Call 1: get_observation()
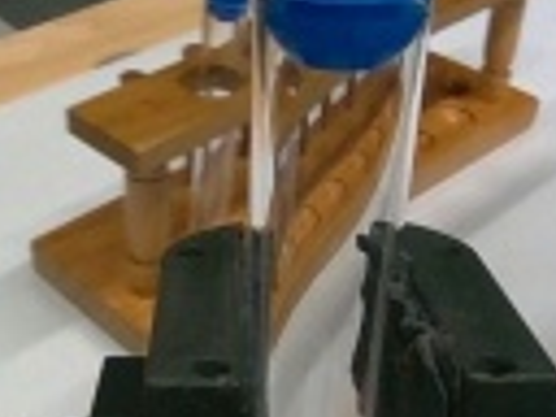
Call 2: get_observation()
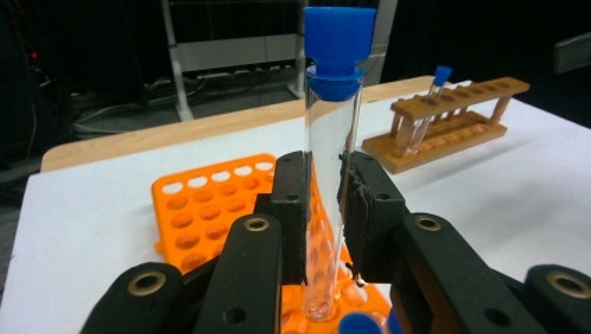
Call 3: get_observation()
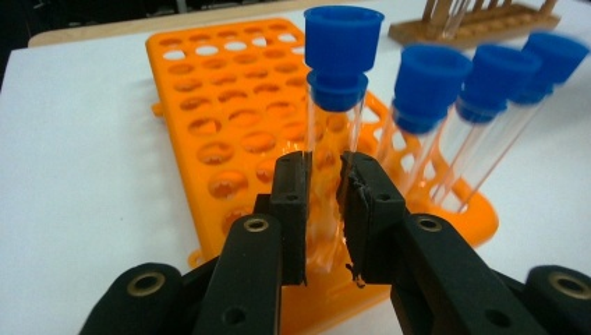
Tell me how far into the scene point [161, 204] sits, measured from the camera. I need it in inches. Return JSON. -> {"estimate_in": 7.4}
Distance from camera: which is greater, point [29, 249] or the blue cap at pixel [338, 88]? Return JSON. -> {"estimate": "point [29, 249]"}
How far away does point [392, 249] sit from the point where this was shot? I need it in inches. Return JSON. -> {"estimate_in": 3.1}
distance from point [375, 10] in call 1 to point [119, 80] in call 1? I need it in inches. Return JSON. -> {"estimate_in": 17.1}
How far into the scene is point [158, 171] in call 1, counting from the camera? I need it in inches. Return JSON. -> {"estimate_in": 11.8}
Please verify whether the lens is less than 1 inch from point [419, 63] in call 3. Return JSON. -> {"estimate": false}
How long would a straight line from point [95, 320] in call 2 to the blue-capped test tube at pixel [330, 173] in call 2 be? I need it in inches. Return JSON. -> {"estimate_in": 2.1}
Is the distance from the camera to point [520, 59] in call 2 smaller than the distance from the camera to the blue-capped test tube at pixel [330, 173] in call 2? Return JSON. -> {"estimate": false}
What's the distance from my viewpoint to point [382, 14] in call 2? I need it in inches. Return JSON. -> {"estimate_in": 103.2}
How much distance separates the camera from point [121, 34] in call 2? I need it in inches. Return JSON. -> {"estimate_in": 54.2}
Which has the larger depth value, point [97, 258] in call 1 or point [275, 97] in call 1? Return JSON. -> {"estimate": "point [97, 258] in call 1"}
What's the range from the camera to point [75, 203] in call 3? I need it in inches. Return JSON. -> {"estimate_in": 7.3}
